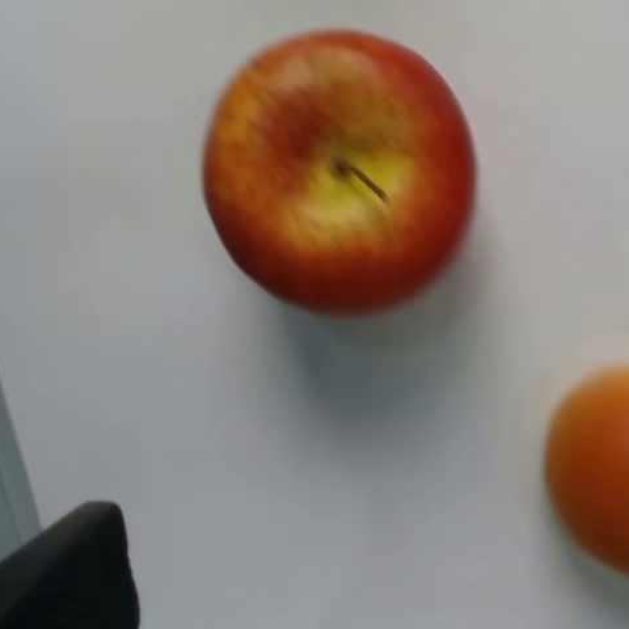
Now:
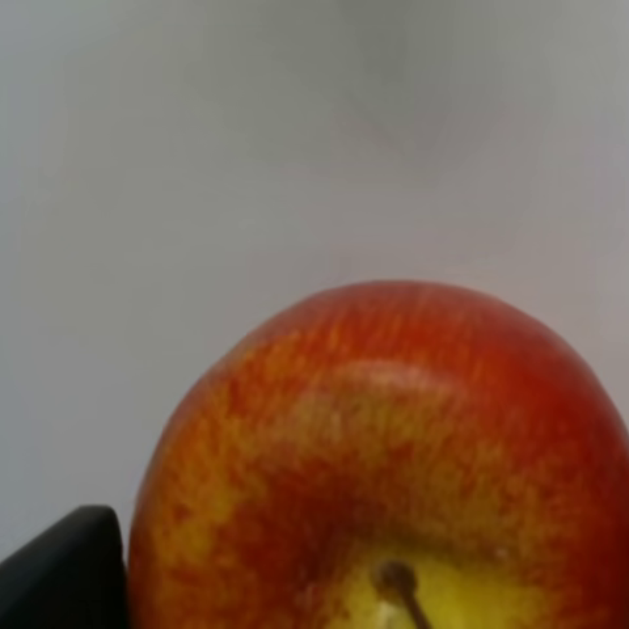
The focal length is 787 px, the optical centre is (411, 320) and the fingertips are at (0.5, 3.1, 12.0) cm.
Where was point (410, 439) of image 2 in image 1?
[343, 78]
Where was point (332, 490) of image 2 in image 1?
[307, 106]
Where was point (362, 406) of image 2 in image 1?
[320, 63]
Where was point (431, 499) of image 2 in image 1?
[354, 111]
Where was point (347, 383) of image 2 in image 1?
[312, 54]
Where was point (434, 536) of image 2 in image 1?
[356, 134]
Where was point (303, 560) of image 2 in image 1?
[294, 144]
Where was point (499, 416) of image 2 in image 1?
[386, 70]
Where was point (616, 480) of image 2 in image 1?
[448, 112]
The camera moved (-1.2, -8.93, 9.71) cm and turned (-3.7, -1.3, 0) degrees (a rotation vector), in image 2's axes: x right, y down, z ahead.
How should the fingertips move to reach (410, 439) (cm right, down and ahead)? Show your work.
In image 1: (343, 78)
Lens distortion: small
With the camera's turn undone = (343, 78) rotated by (3.7, 1.3, 0) degrees = (360, 22)
Shift in y = 22 - 439 = -417 px
Pixels from centre = 22 - 320 = -298 px
Depth = (focal length × move down - pixels from centre × move ahead) / shift = (787 × (-8.93) - (-298) × 9.71) / (-417) = (-7027.91 - (-2893.58)) / (-417) = -4134.33 / (-417) = 9.9 cm
Right of the camera = (x - centre x) × depth / focal length = (410 - 411) × 9.9 / 787 = 0.0 cm
Down from the camera = (y - centre y) × depth / focal length = (439 - 320) × 9.9 / 787 = 1.5 cm
From the fingertips = (right, down, depth) - fingertips = (0.0, 1.5, 9.9) - (0.5, 3.1, 12.0) = (-0.5, -1.6, -2.1) cm
Is that point where the fingertips would close? no
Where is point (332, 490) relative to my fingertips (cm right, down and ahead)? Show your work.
In image 1: (307, 106)
Lens distortion: small
With the camera's turn undone = (307, 106) rotated by (3.7, 1.3, 0) degrees = (323, 51)
Shift in y = 51 - 490 = -439 px
Pixels from centre = 51 - 320 = -269 px
Depth = (focal length × move down - pixels from centre × move ahead) / shift = (787 × (-8.93) - (-269) × 9.71) / (-439) = (-7027.91 - (-2611.99)) / (-439) = -4415.92 / (-439) = 10.1 cm
Right of the camera = (x - centre x) × depth / focal length = (332 - 411) × 10.1 / 787 = -1.0 cm
Down from the camera = (y - centre y) × depth / focal length = (490 - 320) × 10.1 / 787 = 2.2 cm
From the fingertips = (right, down, depth) - fingertips = (-1.0, 2.2, 10.1) - (0.5, 3.1, 12.0) = (-1.5, -0.9, -1.9) cm
Is that point where the fingertips would close? maybe
